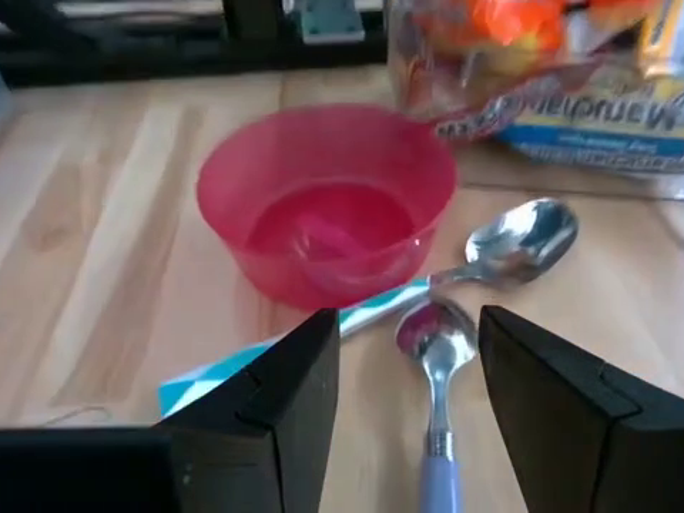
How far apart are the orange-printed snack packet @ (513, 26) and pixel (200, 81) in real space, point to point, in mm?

Somewhere around 264 mm.

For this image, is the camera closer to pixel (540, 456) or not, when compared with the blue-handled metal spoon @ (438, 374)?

yes

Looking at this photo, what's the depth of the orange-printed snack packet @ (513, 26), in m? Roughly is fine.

0.21 m.

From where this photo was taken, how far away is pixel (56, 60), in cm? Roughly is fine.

38 cm from the camera.

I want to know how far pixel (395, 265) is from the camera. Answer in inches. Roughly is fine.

Estimated at 8 in.

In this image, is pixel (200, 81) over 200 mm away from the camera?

yes

